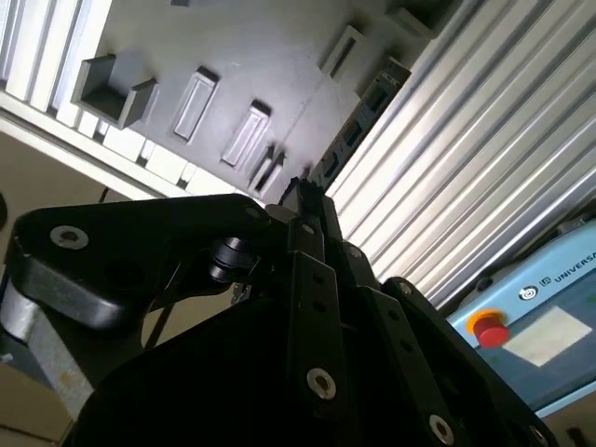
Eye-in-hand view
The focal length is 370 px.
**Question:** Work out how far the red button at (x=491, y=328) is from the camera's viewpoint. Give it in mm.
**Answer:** 339 millimetres

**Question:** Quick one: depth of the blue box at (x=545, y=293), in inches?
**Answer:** 13.4 inches

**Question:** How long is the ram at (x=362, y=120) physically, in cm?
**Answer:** 6.1 centimetres

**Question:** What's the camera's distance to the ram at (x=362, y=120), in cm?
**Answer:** 15.9 centimetres

